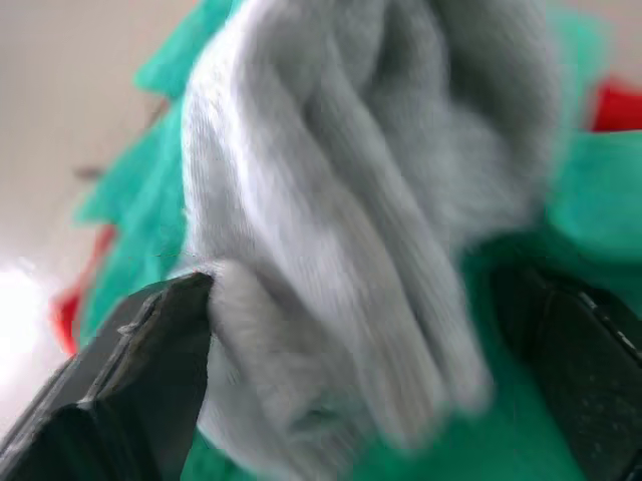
Operator: Please determine whether the surface at (118, 253) is closer to the camera than the surface at (519, 292). Yes or no?
Robot: no
Operator: Is the surface at (306, 357) or is the surface at (129, 282) the farther one from the camera? Reply in plain English.
Robot: The surface at (129, 282) lies farther out.
Operator: Could you estimate how far the surface at (560, 149) is from the camera? (Unit: inches) Reply in plain English.
Robot: About 2.9in.
Operator: how far away is the surface at (275, 103) from the camera in this shot
(Unit: inches) Reply in plain English.
Robot: I'd say 2.5in.
Operator: 1.2in — is the surface at (556, 297) closer than that to the camera? Yes or no?
Robot: no
